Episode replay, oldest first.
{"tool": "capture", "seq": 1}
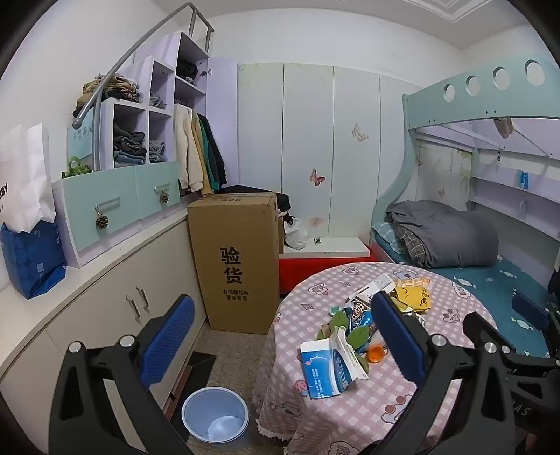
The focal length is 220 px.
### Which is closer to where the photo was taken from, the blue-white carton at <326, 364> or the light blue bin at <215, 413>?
blue-white carton

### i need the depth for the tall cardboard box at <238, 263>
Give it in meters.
1.11

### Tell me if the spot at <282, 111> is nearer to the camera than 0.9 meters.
No.

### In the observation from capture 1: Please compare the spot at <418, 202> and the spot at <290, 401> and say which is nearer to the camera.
spot at <290, 401>

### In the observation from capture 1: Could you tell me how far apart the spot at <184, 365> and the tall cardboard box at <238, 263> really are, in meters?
0.67

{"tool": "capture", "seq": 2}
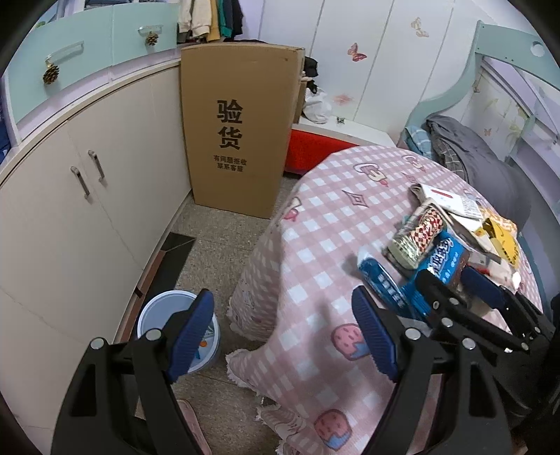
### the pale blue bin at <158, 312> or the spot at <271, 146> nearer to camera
pale blue bin at <158, 312>

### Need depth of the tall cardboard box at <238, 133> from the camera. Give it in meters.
0.78

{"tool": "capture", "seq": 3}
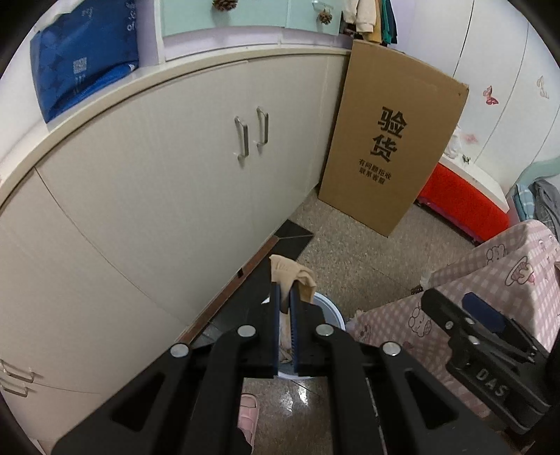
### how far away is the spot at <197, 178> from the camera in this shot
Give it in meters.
0.38

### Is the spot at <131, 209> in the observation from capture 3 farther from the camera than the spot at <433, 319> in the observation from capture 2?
Yes.

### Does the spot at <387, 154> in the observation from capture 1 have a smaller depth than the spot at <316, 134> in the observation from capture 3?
No.

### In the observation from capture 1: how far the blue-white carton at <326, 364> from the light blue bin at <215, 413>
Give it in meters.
0.75

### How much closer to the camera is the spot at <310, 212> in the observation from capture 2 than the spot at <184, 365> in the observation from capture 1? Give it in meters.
0.72

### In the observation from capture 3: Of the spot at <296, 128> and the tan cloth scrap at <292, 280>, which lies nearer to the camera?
tan cloth scrap at <292, 280>

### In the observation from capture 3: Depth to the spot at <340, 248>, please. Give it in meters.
0.97

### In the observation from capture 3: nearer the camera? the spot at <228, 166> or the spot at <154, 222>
spot at <154, 222>

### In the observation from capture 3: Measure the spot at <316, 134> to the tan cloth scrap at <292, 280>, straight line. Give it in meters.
0.75

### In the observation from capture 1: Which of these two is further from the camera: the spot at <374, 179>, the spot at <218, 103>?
spot at <374, 179>

